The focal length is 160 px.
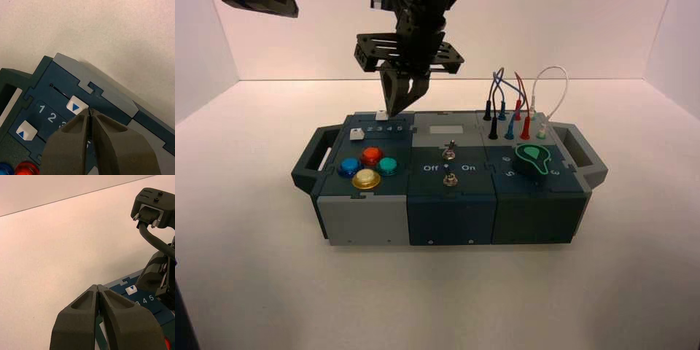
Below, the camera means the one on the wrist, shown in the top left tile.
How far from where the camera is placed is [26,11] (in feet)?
0.835

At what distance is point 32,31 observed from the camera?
25.5 centimetres

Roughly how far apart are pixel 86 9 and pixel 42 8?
7.3 centimetres

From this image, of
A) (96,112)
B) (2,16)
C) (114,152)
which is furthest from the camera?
(2,16)

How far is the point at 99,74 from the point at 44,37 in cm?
10.9

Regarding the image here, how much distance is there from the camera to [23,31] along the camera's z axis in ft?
0.844

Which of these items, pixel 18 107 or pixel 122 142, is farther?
pixel 18 107

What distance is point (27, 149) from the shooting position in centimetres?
17.1

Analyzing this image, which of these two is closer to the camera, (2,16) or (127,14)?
(127,14)

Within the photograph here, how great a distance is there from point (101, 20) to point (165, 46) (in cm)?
9.9

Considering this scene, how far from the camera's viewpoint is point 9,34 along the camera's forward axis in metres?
0.262

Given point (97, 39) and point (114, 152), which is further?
point (97, 39)

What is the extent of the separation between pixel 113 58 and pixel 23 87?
13.5 cm

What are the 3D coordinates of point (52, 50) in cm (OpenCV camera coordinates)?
(-5.8, -6.1, 25.0)

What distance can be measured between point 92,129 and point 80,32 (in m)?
0.167

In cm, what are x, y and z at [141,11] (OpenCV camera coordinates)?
(7.6, -10.8, 22.4)

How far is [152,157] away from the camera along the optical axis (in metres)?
0.071

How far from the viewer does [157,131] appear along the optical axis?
147 millimetres

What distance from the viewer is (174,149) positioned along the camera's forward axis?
145 millimetres

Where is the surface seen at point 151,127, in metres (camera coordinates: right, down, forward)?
(0.060, 0.037, 0.148)

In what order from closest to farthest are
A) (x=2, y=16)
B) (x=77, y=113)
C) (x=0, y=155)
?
1. (x=77, y=113)
2. (x=0, y=155)
3. (x=2, y=16)

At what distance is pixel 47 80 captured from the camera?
16.2cm

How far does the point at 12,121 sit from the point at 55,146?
0.404ft
